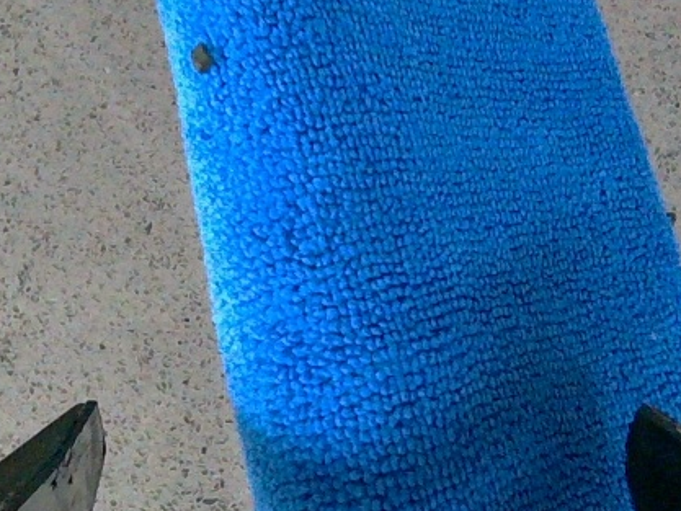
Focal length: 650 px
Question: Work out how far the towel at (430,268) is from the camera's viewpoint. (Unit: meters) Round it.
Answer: Approximately 0.10m.

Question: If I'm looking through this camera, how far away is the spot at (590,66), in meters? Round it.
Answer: It's roughly 0.14m from the lens.

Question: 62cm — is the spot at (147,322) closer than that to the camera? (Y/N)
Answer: Y

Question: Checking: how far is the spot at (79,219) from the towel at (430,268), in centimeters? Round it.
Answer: Roughly 21cm in a straight line.

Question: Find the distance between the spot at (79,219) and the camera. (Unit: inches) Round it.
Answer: Maybe 10in.

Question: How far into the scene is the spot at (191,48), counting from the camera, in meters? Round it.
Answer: It's roughly 0.11m from the lens.

